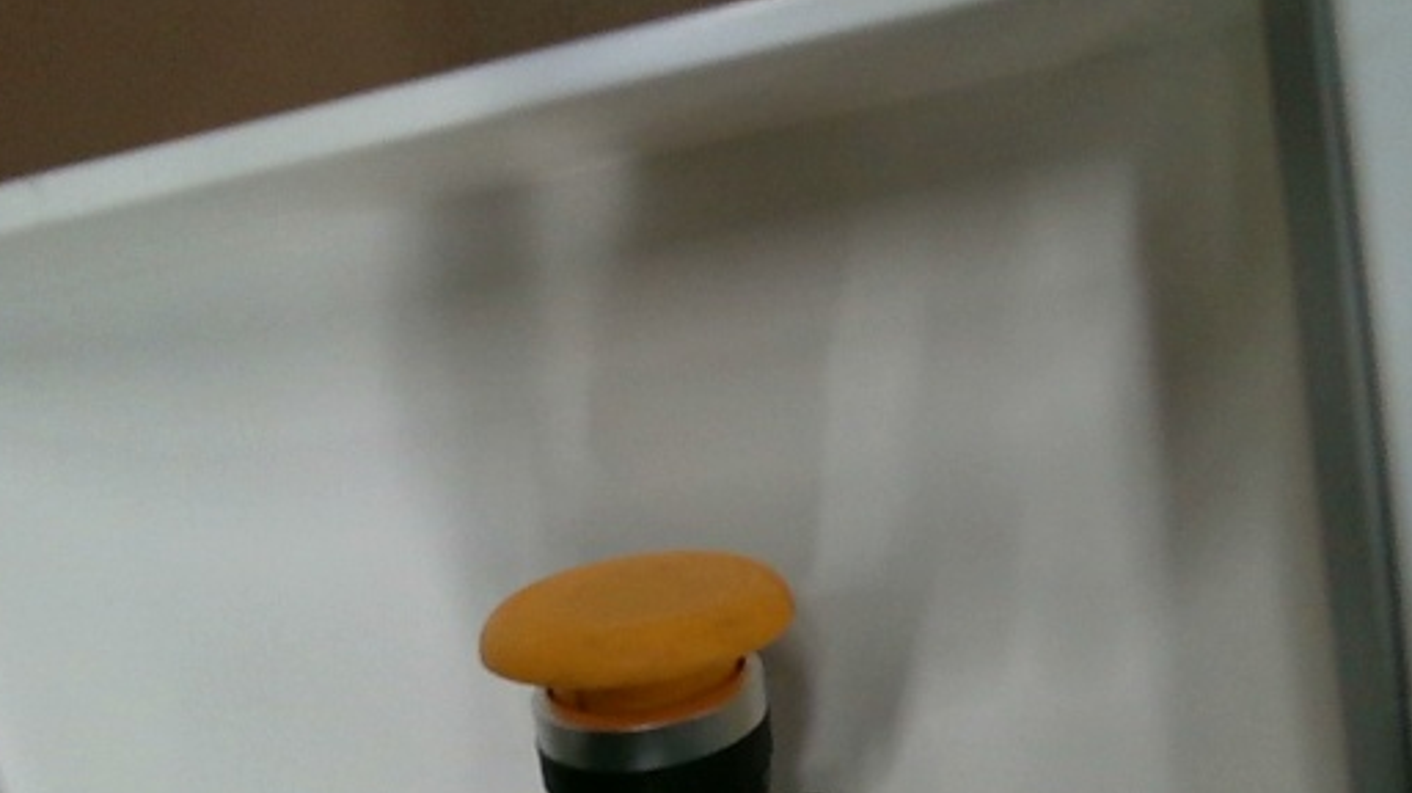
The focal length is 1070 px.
Q1. Let me know the length of the yellow button.
A1. around 4 centimeters

Q2. How far is the yellow button from me, looking through this camera?
A2. around 12 centimeters

